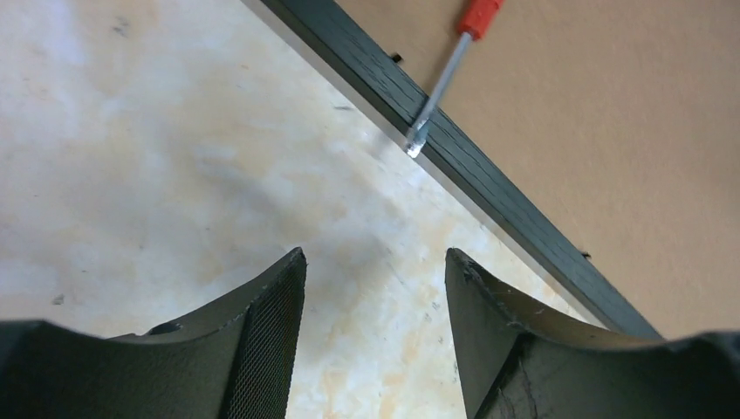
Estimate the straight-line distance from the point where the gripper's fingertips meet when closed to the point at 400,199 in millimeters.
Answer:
36

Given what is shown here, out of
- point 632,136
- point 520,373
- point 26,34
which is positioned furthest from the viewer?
point 632,136

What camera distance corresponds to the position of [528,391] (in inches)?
2.64

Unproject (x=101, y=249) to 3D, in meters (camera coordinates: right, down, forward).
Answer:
(-0.102, 0.015, 0.138)

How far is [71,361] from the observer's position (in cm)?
4.0

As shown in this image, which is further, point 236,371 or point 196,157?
point 196,157

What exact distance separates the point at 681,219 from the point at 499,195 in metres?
0.136

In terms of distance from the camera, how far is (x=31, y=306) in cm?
13.4

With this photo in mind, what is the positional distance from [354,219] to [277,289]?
6.8 centimetres

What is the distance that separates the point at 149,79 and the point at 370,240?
0.107 m

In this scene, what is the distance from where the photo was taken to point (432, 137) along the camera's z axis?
160 millimetres

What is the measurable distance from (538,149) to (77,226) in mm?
198

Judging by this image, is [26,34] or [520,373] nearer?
[520,373]

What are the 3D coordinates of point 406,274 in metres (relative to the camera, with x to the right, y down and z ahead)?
(0.014, 0.031, 0.180)

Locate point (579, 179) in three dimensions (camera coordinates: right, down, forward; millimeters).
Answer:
(106, -16, 196)

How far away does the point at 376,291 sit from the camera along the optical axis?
0.177m

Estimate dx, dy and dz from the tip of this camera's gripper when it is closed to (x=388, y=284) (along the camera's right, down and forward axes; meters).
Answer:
(0.006, 0.016, 0.029)

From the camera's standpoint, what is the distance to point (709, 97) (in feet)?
0.723

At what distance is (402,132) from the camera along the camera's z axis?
162 mm

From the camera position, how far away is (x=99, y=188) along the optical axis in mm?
135

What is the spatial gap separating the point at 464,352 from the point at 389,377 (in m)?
0.084

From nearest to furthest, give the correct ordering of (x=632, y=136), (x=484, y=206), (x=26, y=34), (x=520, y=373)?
(x=520, y=373) < (x=26, y=34) < (x=484, y=206) < (x=632, y=136)

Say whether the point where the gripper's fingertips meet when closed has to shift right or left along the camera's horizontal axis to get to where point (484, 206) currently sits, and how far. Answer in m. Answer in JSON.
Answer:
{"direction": "right", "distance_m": 0.052}

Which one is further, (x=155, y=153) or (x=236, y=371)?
(x=155, y=153)

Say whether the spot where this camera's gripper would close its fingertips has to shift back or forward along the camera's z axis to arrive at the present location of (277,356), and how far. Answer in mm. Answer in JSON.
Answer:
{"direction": "back", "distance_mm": 44}

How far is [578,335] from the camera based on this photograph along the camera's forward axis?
6.8cm

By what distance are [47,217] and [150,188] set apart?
0.034 m
